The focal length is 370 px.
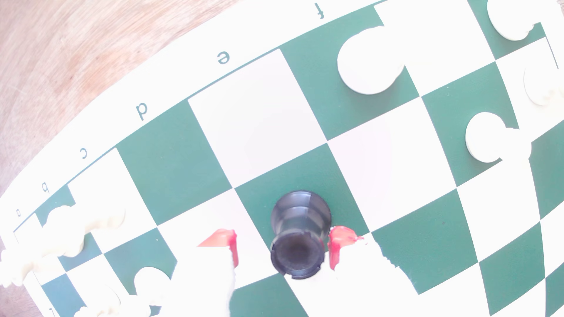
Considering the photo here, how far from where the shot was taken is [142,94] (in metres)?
0.126

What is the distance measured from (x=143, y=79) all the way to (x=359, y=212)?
0.096m

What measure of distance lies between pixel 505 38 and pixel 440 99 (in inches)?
1.69

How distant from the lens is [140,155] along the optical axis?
0.131 metres

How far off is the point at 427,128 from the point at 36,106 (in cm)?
17.7

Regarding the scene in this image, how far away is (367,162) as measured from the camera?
0.127 meters

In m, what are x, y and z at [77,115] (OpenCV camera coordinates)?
(-0.096, -0.022, 0.130)

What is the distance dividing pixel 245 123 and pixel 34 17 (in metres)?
0.138

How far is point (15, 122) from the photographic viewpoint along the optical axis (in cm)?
13.3

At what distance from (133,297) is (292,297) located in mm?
76

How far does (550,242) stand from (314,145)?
0.127 meters

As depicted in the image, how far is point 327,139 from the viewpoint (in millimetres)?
126

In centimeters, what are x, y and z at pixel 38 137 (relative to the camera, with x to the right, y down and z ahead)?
(-12.8, -1.4, 13.4)

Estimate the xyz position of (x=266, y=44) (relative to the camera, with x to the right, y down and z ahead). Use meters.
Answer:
(-0.010, -0.043, 0.121)

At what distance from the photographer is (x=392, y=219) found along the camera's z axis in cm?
13.1

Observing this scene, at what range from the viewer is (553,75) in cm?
11.3

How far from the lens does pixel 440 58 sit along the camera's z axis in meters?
0.118

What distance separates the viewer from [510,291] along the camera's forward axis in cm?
13.5
